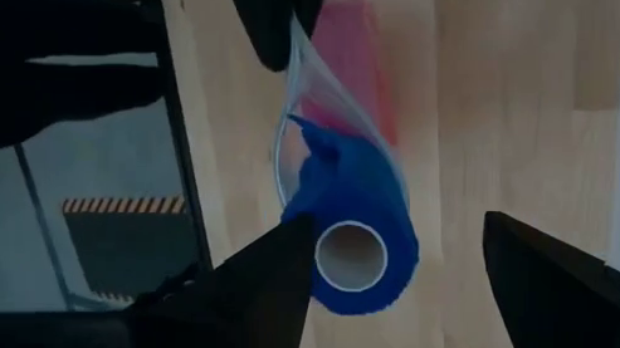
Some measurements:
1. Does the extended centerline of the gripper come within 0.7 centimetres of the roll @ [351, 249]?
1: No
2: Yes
1
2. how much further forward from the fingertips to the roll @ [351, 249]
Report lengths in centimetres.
0.8 centimetres
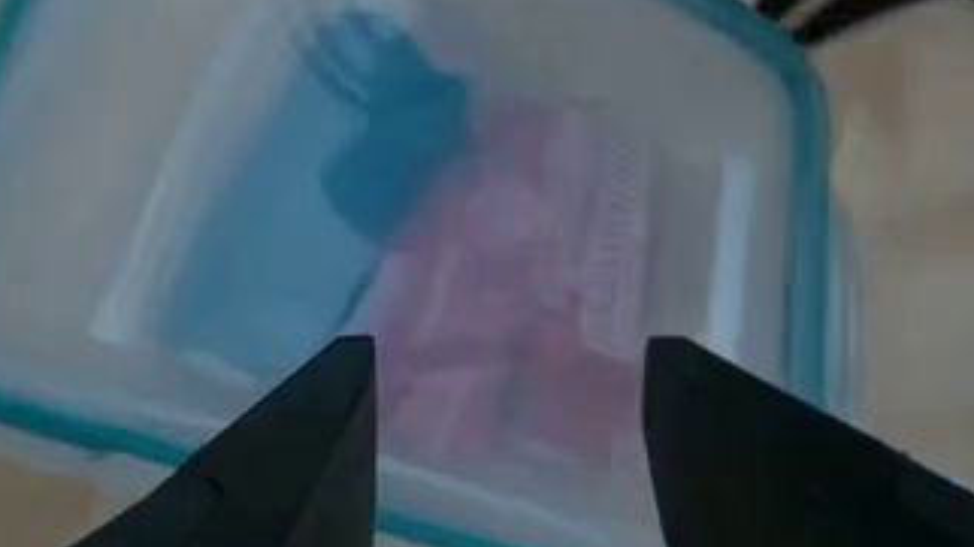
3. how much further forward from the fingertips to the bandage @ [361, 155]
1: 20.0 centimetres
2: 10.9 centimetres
1
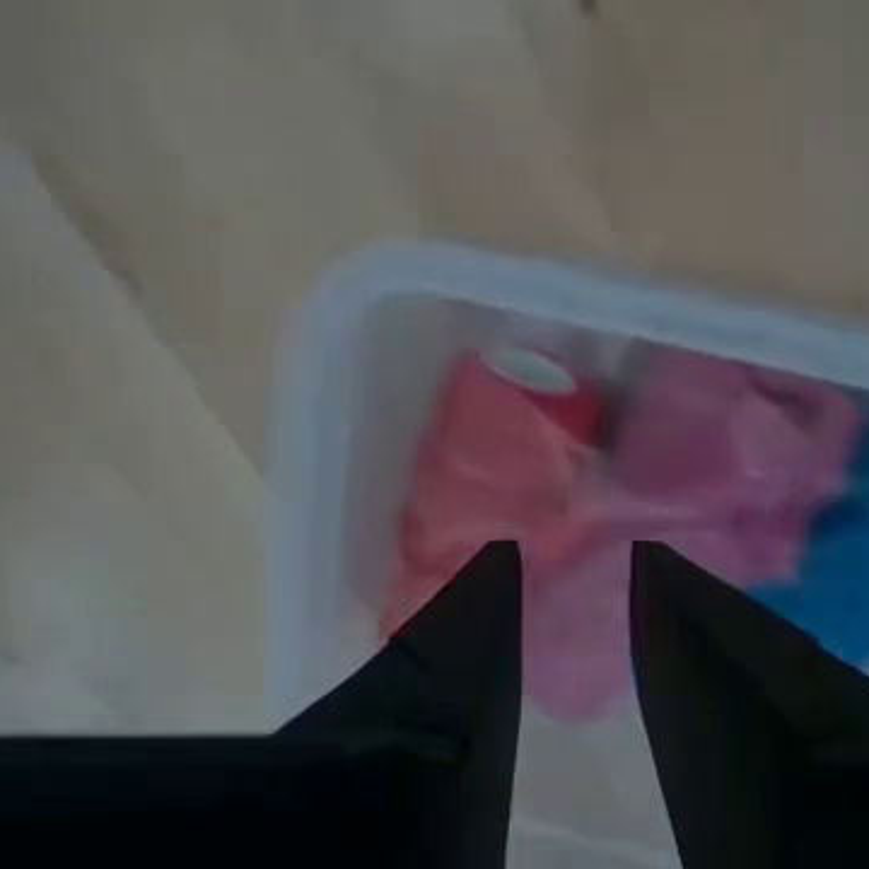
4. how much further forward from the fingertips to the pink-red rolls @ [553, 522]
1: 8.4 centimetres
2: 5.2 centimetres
1
